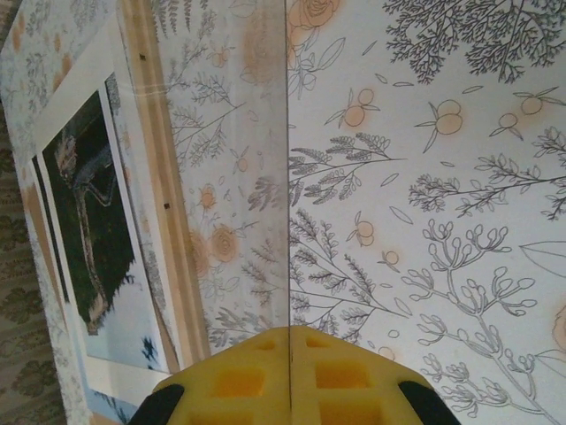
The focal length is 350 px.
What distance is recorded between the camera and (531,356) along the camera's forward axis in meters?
0.144

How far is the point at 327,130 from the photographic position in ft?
0.633

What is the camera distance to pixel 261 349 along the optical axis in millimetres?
78

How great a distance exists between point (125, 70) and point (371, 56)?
255 mm

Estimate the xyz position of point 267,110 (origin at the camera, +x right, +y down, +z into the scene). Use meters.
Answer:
(-0.011, -0.065, 0.219)

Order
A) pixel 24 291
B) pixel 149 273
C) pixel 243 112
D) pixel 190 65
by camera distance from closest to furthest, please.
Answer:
pixel 243 112 → pixel 190 65 → pixel 149 273 → pixel 24 291

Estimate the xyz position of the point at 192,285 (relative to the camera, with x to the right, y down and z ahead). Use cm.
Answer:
(-7.8, 6.1, 28.9)

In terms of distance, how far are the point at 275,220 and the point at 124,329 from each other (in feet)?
0.924

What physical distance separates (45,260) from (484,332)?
641mm

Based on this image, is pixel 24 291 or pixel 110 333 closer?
pixel 110 333

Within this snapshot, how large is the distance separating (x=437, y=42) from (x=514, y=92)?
3.9 centimetres

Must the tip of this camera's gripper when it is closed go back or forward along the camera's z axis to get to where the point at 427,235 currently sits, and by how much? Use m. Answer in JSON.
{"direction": "forward", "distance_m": 0.071}

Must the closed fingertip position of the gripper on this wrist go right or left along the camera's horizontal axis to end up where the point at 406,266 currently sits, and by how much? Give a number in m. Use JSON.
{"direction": "right", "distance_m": 0.060}

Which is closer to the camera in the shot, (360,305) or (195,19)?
(360,305)

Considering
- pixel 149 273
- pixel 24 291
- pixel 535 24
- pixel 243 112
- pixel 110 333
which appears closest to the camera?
pixel 535 24

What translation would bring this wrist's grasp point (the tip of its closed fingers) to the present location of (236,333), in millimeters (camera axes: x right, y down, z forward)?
(-39, 58, 174)

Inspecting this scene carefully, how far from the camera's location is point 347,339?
202 mm

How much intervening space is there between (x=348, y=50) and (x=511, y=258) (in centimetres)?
12.5

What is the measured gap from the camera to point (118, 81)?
335 mm

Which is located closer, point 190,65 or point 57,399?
point 190,65

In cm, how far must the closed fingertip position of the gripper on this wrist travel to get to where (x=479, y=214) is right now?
10.6

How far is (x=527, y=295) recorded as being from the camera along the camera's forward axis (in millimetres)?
142

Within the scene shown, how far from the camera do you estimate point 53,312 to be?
57.7cm

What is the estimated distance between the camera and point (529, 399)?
0.146 metres

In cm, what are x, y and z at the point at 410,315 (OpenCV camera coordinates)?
(6.4, 5.3, 17.5)

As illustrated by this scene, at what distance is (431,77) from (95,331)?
49.5cm

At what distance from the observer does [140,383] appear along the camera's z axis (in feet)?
1.276
